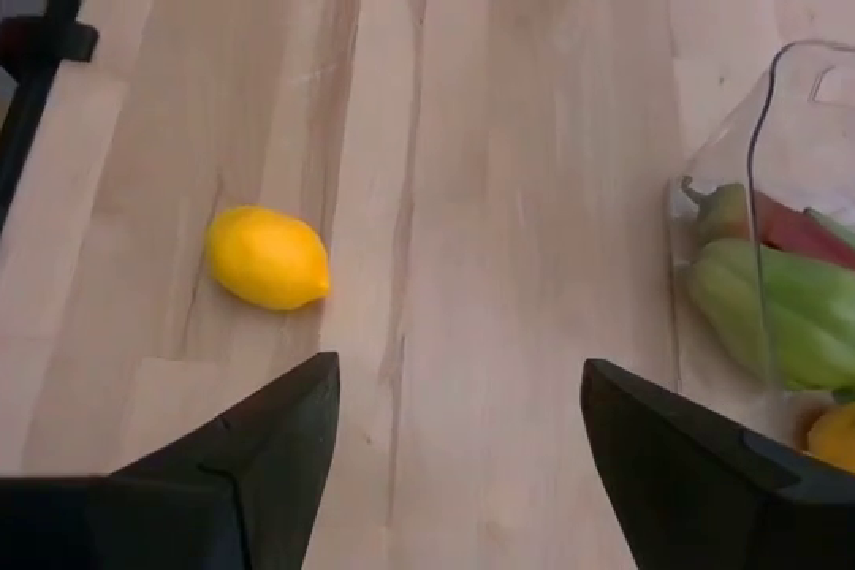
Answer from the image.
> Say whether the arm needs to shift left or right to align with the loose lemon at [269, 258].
left
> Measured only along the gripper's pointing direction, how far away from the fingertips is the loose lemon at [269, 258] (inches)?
5.8 inches
